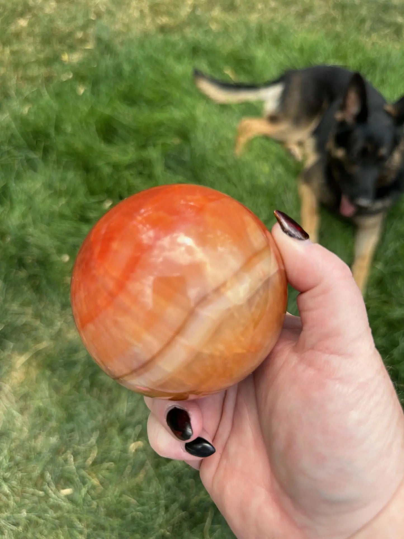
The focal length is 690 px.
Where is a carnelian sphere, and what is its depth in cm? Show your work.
Location: (179, 292)
Edges: (77, 328), (279, 255)
Apparent span = sqrt((279 - 77)**2 + (328 - 255)**2) = 215 px
Real span ~ 7.4 cm
Depth = focal length * real span / apparent span = 690 * 7.4 / 215 = 23.7 cm
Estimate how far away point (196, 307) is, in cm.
23.4
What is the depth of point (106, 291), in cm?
23.7
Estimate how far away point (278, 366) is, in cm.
28.7
